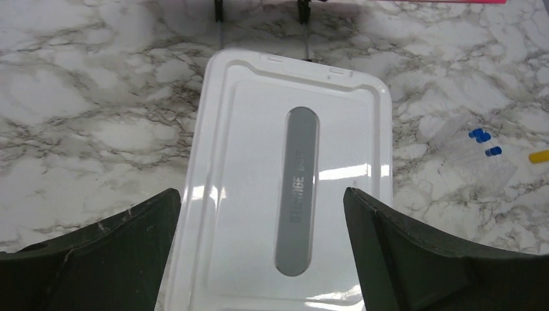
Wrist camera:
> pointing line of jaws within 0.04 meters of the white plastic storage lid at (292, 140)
no
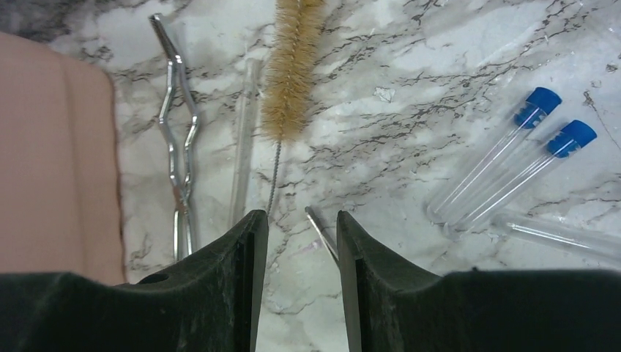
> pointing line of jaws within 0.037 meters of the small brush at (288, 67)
yes
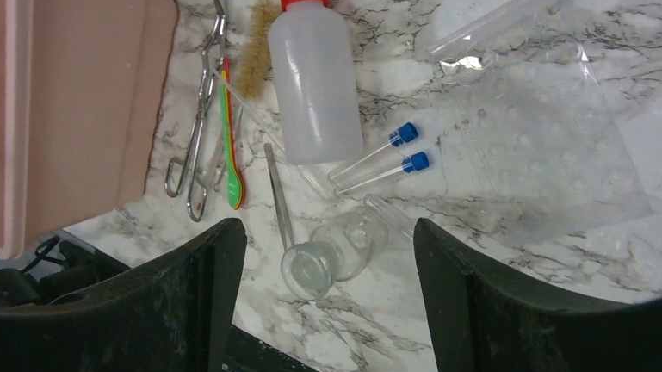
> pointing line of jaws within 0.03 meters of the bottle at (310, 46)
yes
